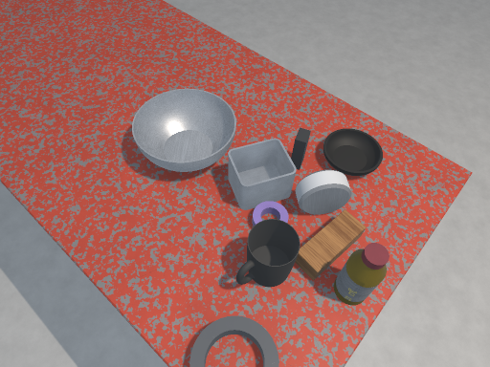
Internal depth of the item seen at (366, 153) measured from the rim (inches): 0.9
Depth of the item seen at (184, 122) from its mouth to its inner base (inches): 2.6
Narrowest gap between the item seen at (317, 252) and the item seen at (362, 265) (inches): 0.8
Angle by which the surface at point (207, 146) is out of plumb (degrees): 89
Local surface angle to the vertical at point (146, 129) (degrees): 32
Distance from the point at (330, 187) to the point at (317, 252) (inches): 3.9
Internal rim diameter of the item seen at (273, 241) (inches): 2.7
